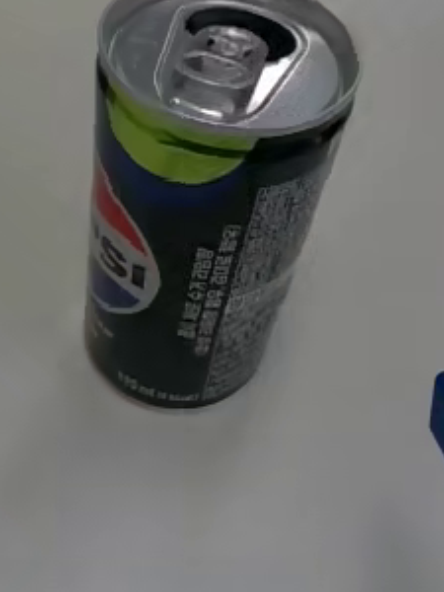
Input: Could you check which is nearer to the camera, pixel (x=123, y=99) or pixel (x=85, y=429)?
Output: Pixel (x=123, y=99)
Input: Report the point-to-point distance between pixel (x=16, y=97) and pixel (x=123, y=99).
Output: 6.3 inches
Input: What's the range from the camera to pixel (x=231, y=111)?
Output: 5.4 inches
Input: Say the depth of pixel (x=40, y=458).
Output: 8.0 inches
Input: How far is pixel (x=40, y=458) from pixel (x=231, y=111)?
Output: 4.4 inches
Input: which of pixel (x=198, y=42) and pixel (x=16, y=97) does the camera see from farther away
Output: Pixel (x=16, y=97)
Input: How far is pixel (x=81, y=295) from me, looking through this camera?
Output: 9.2 inches
